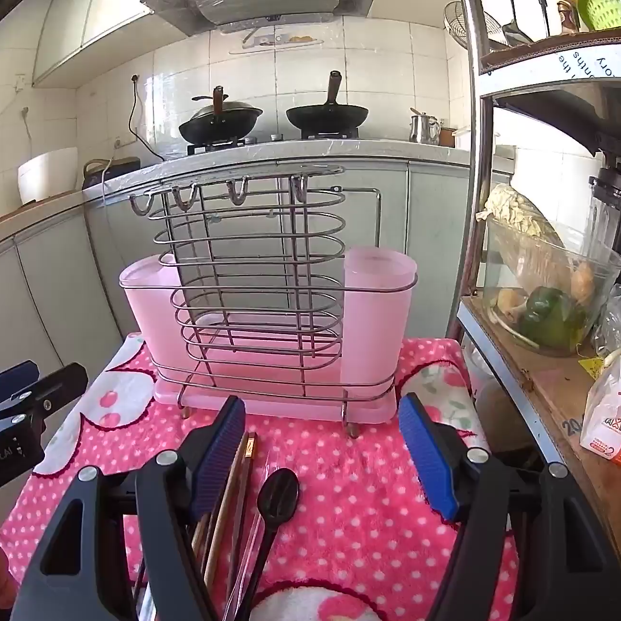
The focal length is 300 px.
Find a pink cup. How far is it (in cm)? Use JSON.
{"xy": [373, 317], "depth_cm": 22.6}
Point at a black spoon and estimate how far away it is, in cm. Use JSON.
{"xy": [279, 492], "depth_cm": 21.7}
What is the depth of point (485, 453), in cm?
7.0
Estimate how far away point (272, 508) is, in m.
0.203
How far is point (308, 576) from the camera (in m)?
0.159
